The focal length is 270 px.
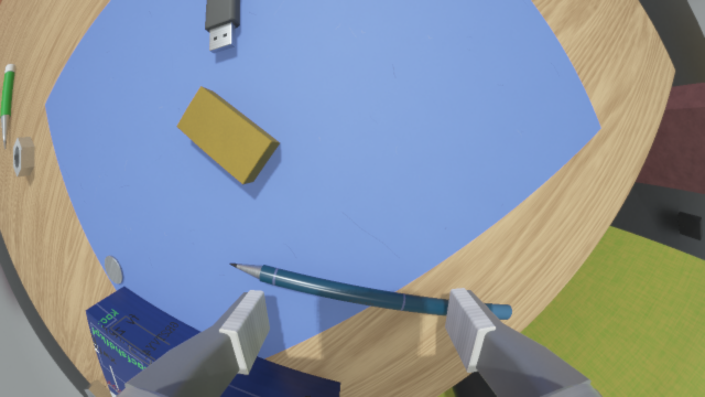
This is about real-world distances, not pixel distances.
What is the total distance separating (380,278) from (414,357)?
0.056 meters

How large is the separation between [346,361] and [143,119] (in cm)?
17.3

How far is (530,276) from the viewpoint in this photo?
11.9cm

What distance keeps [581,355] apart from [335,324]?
0.443 meters

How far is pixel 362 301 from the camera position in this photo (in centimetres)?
11.2

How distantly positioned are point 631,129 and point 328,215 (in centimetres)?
20.4

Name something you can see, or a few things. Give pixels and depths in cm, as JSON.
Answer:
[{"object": "plug", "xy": [221, 23], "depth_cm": 9.5}, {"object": "block", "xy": [227, 136], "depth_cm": 9.9}, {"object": "pen", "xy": [357, 292], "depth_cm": 11.3}, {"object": "coin", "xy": [114, 269], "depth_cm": 12.2}]

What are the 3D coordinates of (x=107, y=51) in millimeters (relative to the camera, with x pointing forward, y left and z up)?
(103, 161, 96)

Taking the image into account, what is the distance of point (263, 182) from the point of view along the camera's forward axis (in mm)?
114

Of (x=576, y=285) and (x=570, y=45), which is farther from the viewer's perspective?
(x=576, y=285)

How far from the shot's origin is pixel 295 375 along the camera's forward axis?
0.124 metres

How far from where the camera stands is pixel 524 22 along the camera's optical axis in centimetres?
9.8

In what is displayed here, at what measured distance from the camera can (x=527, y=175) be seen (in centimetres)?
11.1

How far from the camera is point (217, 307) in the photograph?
0.409ft

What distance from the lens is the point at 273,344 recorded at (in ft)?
0.417

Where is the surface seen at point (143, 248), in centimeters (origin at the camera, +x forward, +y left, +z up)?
(12.1, 12.2, -2.9)

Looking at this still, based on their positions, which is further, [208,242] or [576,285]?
[576,285]
